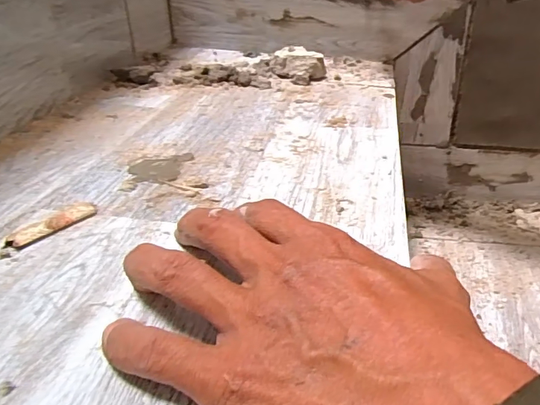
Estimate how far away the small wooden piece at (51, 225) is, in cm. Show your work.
Opposite edges: (5, 245), (94, 204)
True span ~ 5.0 cm
Apparent span = sqrt((94 - 5)**2 + (245 - 204)**2) = 98 px
Focal length ~ 460 px
Distance = focal length * true span / apparent span = 460 * 5.0 / 98 = 23.5 cm
